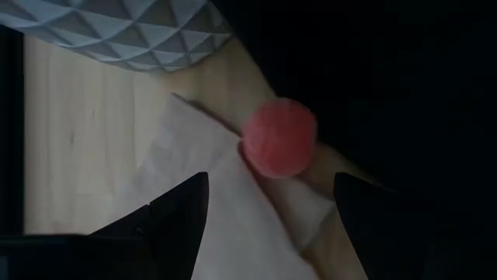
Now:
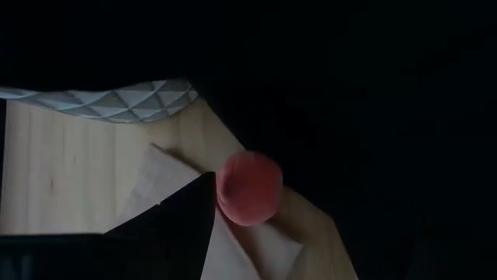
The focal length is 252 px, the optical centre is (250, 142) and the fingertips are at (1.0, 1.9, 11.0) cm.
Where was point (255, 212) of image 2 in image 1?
[286, 164]
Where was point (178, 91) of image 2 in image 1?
[202, 32]
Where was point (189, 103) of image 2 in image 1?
[213, 51]
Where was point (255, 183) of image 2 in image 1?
[285, 133]
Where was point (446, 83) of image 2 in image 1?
out of view
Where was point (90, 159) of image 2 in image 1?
[110, 113]
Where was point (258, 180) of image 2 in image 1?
[290, 130]
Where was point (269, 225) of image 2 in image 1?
[299, 180]
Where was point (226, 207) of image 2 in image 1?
[253, 157]
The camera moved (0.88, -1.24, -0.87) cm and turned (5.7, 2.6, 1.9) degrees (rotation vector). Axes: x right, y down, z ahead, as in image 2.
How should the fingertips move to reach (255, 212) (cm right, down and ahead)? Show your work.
Same point in image 1: (286, 164)
Lens distortion: small
Corrected for the turn = (286, 164) rotated by (-5.7, -2.6, -1.9) degrees = (276, 188)
Parallax in y = 188 - 212 = -24 px
Pixels from centre = 188 - 142 = 46 px
Depth = (focal length * move down - pixels from centre * move ahead) / parallax = (252 * (-1.24) - 46 * (-0.87)) / (-24) = (-312.48 - (-40.02)) / (-24) = -272.46 / (-24) = 11.4 cm
Right of the camera = (x - centre x) * depth / focal length = (255 - 250) * 11.4 / 252 = 0.2 cm
Down from the camera = (y - centre y) * depth / focal length = (212 - 142) * 11.4 / 252 = 3.2 cm
From the fingertips = (right, down, depth) - fingertips = (0.2, 3.2, 11.4) - (1.0, 1.9, 11.0) = (-0.8, 1.3, 0.4) cm
If I closed now, would that point be between the fingertips? maybe
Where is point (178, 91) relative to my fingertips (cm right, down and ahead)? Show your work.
Same point in image 1: (202, 32)
Lens distortion: small
Corrected for the turn = (202, 32) rotated by (-5.7, -2.6, -1.9) degrees = (189, 62)
Parallax in y = 62 - 91 = -29 px
Pixels from centre = 62 - 142 = -80 px
Depth = (focal length * move down - pixels from centre * move ahead) / parallax = (252 * (-1.24) - (-80) * (-0.87)) / (-29) = (-312.48 - 69.6) / (-29) = -382.08 / (-29) = 13.2 cm
Right of the camera = (x - centre x) * depth / focal length = (178 - 250) * 13.2 / 252 = -3.8 cm
Down from the camera = (y - centre y) * depth / focal length = (91 - 142) * 13.2 / 252 = -2.7 cm
From the fingertips = (right, down, depth) - fingertips = (-3.8, -2.7, 13.2) - (1.0, 1.9, 11.0) = (-4.8, -4.6, 2.2) cm
If I closed now, would that point be between the fingertips? no
